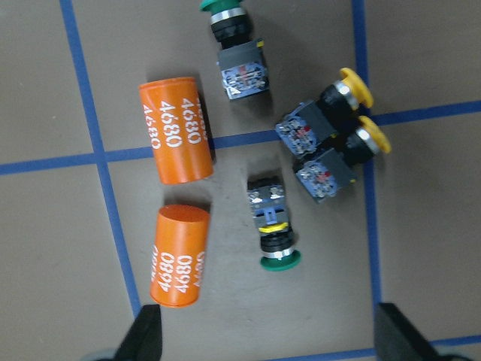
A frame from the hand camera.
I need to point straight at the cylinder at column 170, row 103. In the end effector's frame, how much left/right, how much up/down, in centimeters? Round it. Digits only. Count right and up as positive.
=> -7, 11
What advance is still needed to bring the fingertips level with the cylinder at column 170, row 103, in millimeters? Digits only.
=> 111
